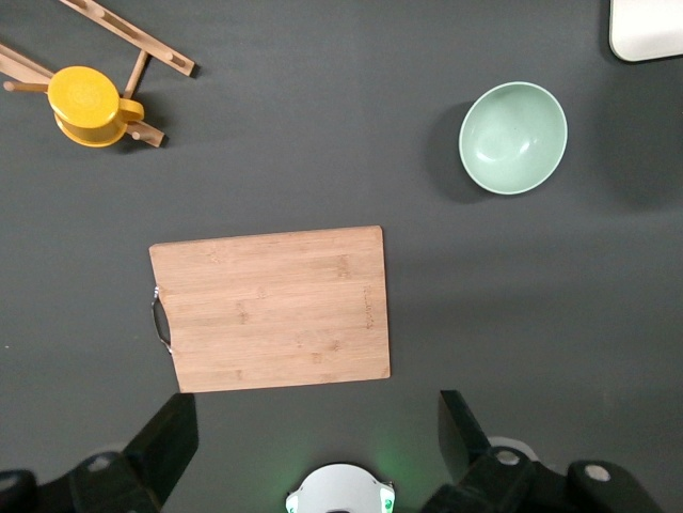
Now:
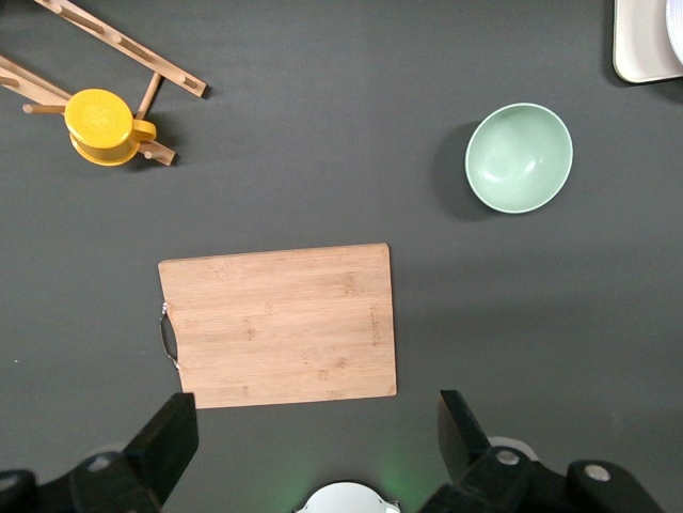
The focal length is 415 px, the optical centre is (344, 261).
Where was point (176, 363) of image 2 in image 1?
[169, 348]
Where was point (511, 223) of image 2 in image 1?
[505, 205]
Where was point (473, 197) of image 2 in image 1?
[467, 178]
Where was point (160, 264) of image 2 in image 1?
[151, 248]
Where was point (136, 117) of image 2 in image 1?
[122, 96]
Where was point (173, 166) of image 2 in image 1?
[162, 147]
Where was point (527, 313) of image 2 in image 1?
[520, 295]
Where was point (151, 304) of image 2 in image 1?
[142, 288]
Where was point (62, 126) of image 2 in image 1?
[46, 106]
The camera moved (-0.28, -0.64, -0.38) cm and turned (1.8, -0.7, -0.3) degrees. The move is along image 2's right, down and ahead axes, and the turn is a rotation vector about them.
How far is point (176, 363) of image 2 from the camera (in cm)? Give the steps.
Same point in image 1: (169, 348)
Lens distortion: small
Without the rotation = (169, 348) rotated by (-1.8, 0.7, 0.3) degrees = (173, 360)
Shift in x = 173 − 176 = -3 px, too small to triangulate
Depth by eye ≈ 63.3 cm
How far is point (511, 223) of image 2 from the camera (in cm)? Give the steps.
Same point in image 1: (505, 205)
Lens distortion: small
Without the rotation = (505, 205) rotated by (-1.8, 0.7, 0.3) degrees = (511, 219)
Shift in y = 219 − 223 = -4 px, too small to triangulate
Depth by eye ≈ 59.0 cm
